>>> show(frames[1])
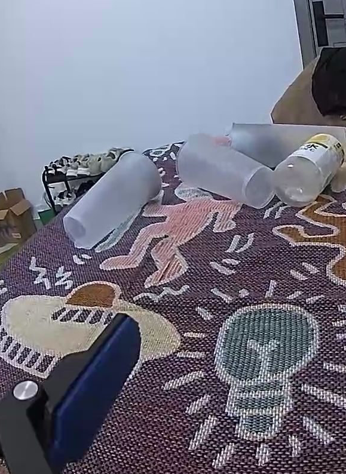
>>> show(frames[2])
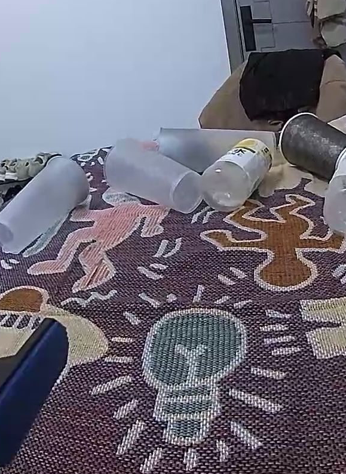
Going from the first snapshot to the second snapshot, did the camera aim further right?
yes
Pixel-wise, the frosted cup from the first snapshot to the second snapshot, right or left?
left
